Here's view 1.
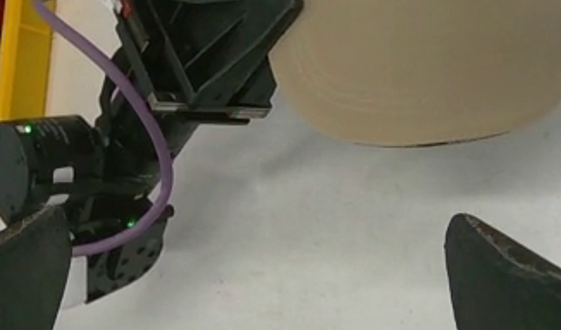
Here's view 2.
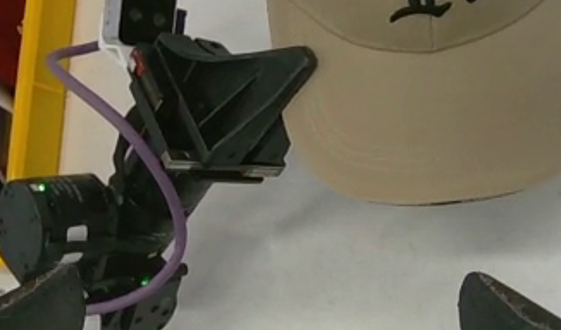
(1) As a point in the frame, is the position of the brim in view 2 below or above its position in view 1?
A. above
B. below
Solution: B. below
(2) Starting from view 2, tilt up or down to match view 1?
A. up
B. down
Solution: B. down
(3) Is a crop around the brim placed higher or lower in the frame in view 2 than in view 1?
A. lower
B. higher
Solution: A. lower
